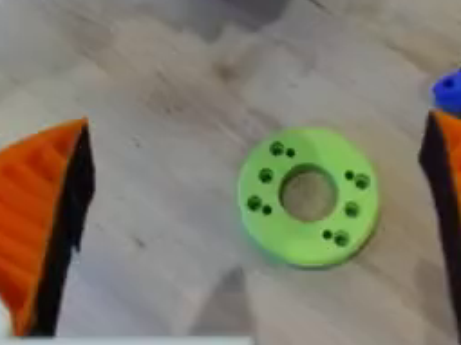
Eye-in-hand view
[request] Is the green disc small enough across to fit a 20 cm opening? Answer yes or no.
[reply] Yes.
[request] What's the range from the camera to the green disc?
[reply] 43.2 cm.
